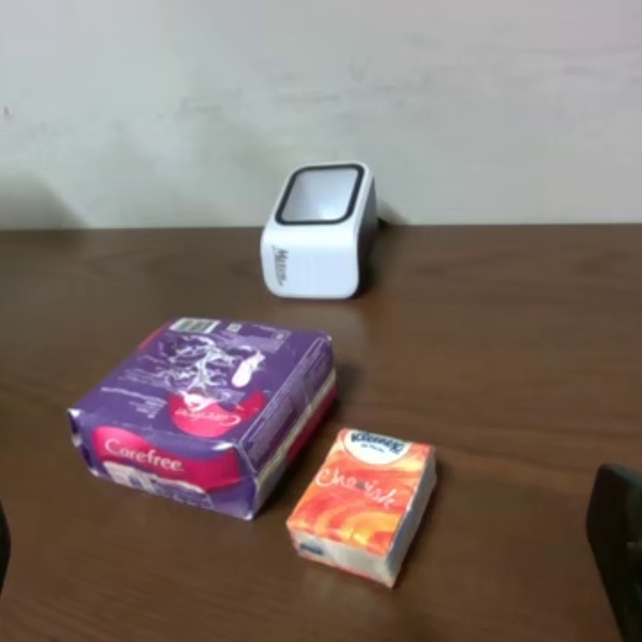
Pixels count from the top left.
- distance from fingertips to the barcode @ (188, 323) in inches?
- 12.3in
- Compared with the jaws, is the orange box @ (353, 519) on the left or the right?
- Right
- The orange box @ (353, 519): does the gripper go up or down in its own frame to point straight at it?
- Down
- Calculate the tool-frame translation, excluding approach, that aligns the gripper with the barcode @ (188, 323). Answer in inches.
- Left 2.7in / down 3.8in
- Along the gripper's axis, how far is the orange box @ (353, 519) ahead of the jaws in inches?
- 5.3in
